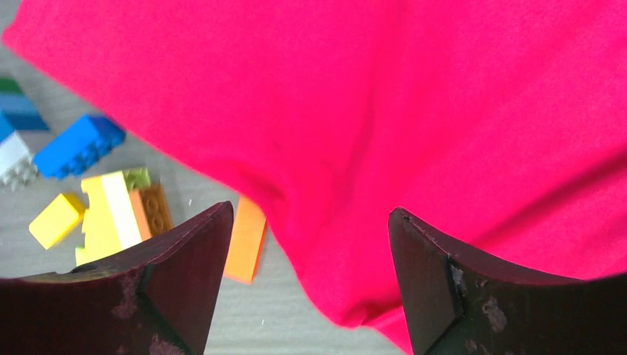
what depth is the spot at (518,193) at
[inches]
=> 9.4in
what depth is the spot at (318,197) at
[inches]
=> 10.0in
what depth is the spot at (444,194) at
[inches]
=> 9.6in
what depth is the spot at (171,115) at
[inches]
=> 10.4in
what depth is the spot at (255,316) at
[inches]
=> 11.2in
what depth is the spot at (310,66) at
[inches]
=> 9.6in
